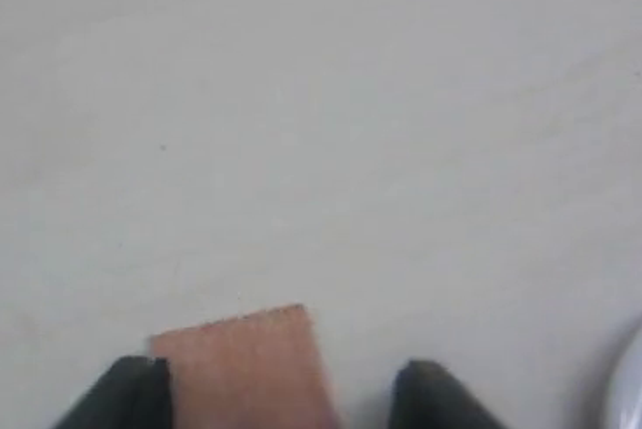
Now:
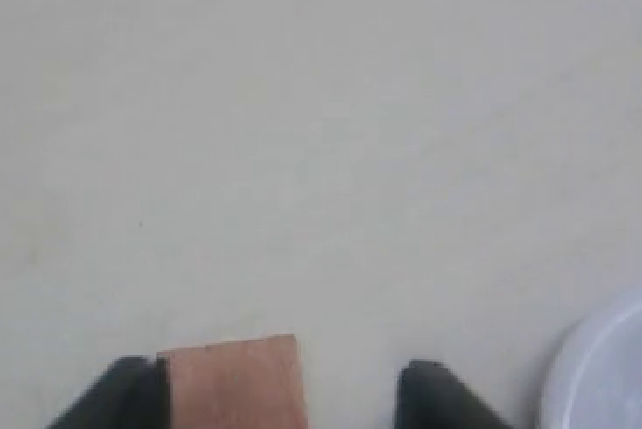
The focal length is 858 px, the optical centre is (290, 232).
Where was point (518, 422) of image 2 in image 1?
[574, 417]
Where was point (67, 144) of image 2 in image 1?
[88, 47]
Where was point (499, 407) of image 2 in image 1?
[554, 395]
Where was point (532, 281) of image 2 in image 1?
[603, 258]
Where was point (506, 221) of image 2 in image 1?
[579, 188]
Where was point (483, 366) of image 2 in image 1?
[539, 348]
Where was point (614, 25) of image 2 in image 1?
out of view
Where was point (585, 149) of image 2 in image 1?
out of view
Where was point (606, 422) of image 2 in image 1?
out of view
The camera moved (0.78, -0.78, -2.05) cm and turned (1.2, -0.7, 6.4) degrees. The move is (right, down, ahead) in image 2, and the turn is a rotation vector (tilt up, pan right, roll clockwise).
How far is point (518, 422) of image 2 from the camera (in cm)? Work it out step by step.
Match in image 1: (574, 417)
Lens distortion: small
Corrected for the turn = (574, 417) rotated by (-1.2, 0.7, -6.4) degrees = (607, 403)
Parallax in x = 607 − 518 = 89 px
Pixels from centre = 607 − 290 = 317 px
Depth = (focal length × move right − pixels from centre × move ahead) ÷ parallax = (858 × 0.78 − 317 × (-2.05)) ÷ 89 = (669.24 − (-649.85)) ÷ 89 = 1319.09 ÷ 89 = 14.8 cm
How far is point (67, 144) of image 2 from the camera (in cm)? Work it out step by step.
Match in image 1: (88, 47)
Lens distortion: small
Corrected for the turn = (88, 47) rotated by (-1.2, 0.7, -6.4) degrees = (82, 89)
Parallax in y = 89 − 144 = -55 px
Pixels from centre = 89 − 232 = -143 px
Depth = (focal length × move down − pixels from centre × move ahead) ÷ parallax = (858 × (-0.78) − (-143) × (-2.05)) ÷ (-55) = (-669.24 − 293.15) ÷ (-55) = -962.39 ÷ (-55) = 17.5 cm
